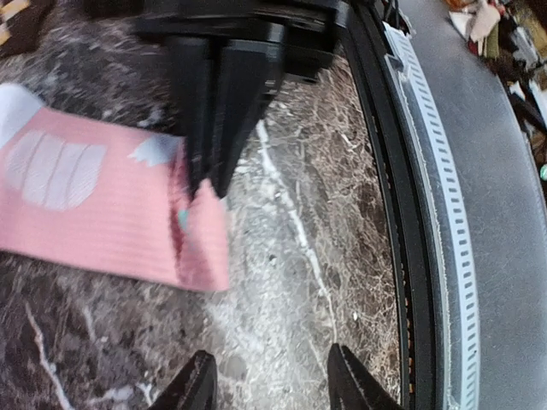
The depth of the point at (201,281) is 15.0 cm.
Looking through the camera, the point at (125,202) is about 14.2 cm away.
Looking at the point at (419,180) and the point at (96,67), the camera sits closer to the point at (96,67).
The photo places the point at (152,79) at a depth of 17.2 cm.
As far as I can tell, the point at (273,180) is 18.7 cm from the camera.
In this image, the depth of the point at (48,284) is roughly 12.1 cm.
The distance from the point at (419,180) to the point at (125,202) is 23.8 cm.
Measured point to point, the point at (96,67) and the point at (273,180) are 14.4 cm apart.
